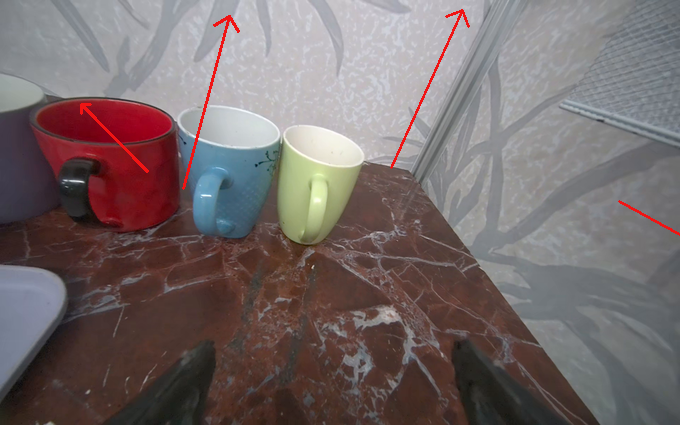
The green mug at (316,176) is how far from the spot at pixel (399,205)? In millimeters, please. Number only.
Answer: 236
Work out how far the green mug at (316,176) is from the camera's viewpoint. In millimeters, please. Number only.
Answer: 205
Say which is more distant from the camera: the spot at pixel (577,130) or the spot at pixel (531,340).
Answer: spot at pixel (577,130)
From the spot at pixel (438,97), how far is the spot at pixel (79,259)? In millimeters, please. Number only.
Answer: 572
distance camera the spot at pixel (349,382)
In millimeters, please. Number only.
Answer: 179
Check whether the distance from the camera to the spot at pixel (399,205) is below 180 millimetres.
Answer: No
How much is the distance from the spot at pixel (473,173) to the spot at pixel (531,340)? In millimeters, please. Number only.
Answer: 273
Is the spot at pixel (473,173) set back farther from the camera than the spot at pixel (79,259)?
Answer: Yes
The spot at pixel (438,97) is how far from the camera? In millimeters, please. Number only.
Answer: 486
